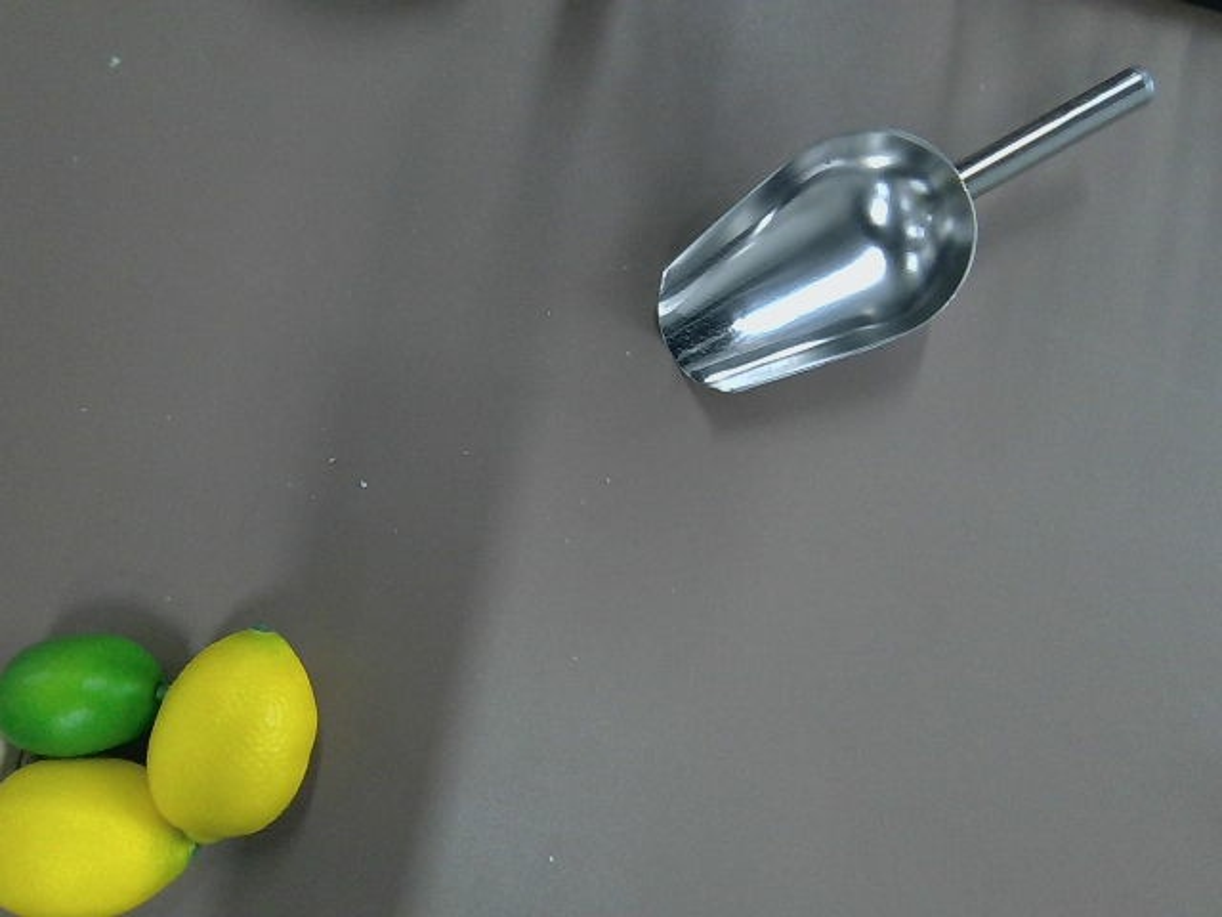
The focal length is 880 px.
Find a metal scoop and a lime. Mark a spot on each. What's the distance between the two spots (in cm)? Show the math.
Metal scoop: pixel (823, 266), depth ≈ 41.5 cm
Lime: pixel (77, 692), depth ≈ 37.7 cm
Offset in the image plane ≈ 37.9 cm
Depth offset = 41.5 - 37.7 = 3.8 cm
Distance = √(offset in the image plane² + depth offset²) = √(37.9² + 3.8²) = 38.1 cm
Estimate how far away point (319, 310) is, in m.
0.434
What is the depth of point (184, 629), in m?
0.423
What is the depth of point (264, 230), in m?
0.436
